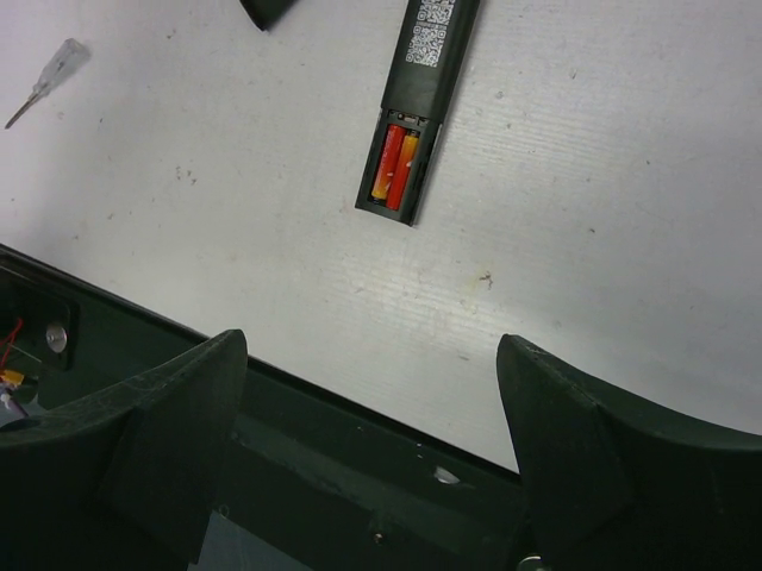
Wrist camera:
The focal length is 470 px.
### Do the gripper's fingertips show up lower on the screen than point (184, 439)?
No.

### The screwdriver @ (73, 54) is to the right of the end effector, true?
No

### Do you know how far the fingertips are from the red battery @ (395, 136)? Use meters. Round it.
0.16 meters.

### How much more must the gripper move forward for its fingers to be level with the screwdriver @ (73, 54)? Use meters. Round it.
About 0.31 meters along the axis.

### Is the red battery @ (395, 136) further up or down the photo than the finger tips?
In the photo, the red battery @ (395, 136) appears further up.

